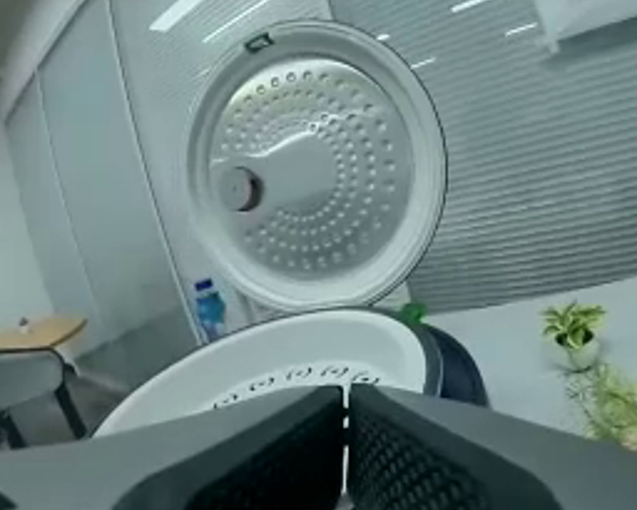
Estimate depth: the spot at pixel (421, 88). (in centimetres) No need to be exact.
The depth is 27 centimetres.
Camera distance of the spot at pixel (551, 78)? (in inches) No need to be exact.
The depth is 29 inches.
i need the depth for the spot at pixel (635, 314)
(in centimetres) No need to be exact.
Depth: 48 centimetres.
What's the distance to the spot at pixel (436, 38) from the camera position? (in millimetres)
About 838 millimetres.
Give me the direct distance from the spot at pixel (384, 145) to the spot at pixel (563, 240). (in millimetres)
~779 millimetres
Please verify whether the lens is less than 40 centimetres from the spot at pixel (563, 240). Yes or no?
no
